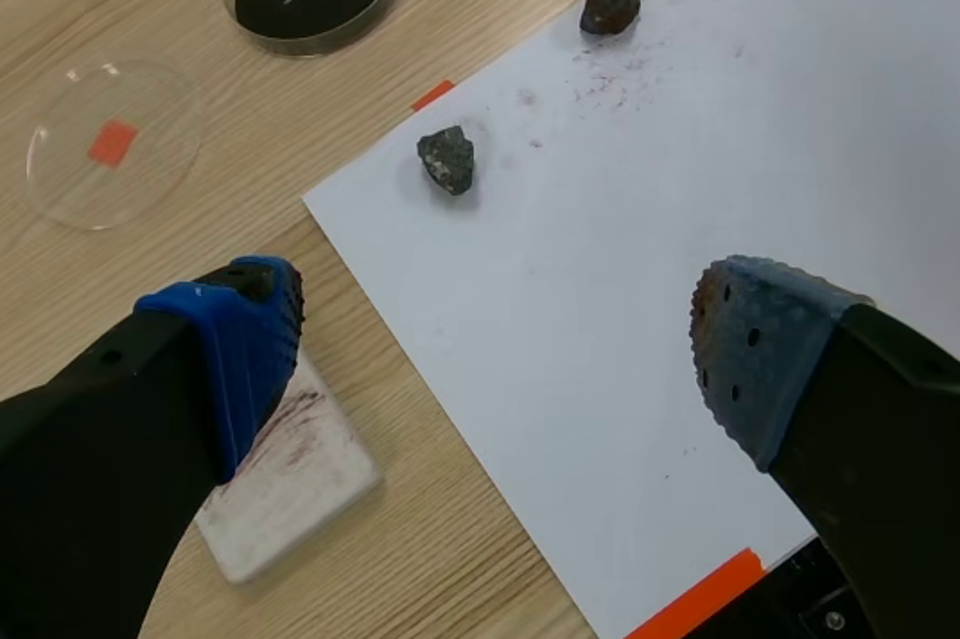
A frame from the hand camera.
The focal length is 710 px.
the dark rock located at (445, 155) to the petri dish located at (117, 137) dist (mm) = 168
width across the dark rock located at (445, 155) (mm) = 20
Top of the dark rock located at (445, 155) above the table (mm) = 19
